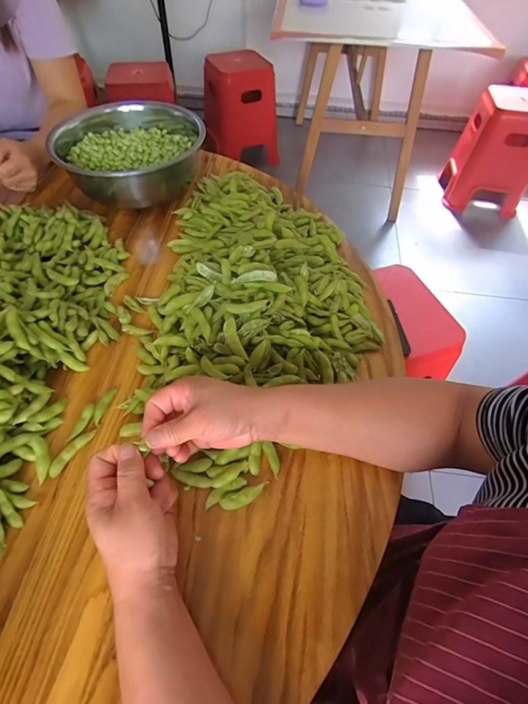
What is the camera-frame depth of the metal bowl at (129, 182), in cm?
66.9
